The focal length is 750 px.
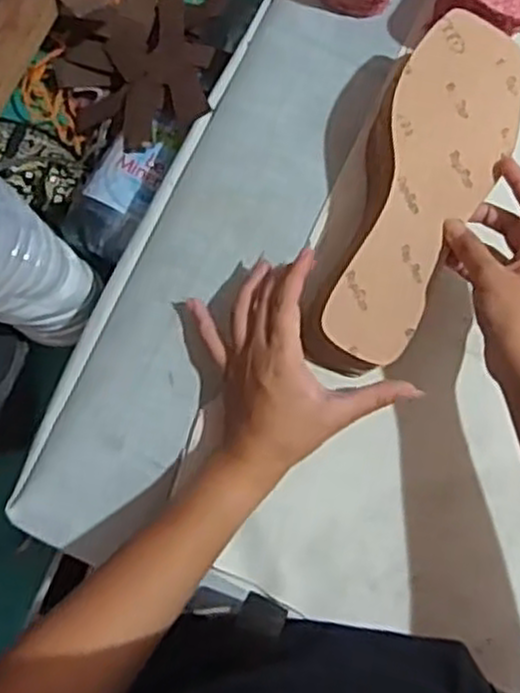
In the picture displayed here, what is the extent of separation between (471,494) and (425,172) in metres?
0.218

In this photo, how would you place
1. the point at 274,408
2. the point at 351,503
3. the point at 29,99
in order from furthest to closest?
1. the point at 29,99
2. the point at 351,503
3. the point at 274,408

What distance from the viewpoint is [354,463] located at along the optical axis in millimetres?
516

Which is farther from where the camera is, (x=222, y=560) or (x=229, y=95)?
(x=229, y=95)

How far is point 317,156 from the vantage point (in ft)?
1.823

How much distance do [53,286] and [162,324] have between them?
0.081 metres

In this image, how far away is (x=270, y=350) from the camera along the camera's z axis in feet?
1.536

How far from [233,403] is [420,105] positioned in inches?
9.20

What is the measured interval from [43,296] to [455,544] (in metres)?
0.328

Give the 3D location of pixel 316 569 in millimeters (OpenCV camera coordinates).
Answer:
(37, 140, 505)

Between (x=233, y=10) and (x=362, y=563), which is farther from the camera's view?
(x=233, y=10)

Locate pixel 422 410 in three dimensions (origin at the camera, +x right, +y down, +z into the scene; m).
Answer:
(0.112, 0.042, 0.517)

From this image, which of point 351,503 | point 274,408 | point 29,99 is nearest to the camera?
point 274,408

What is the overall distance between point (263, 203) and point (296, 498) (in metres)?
0.209

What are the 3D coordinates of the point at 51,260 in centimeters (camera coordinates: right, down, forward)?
(-14.4, -6.1, 52.5)

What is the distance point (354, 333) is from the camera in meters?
0.487

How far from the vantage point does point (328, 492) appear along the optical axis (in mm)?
514

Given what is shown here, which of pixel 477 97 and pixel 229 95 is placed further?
pixel 229 95

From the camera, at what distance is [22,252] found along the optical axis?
0.483 metres

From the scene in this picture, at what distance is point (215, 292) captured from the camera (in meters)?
0.540

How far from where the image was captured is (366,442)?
0.517 metres

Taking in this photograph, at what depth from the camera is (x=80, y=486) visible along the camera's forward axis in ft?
1.727

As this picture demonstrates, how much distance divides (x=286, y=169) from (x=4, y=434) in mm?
332
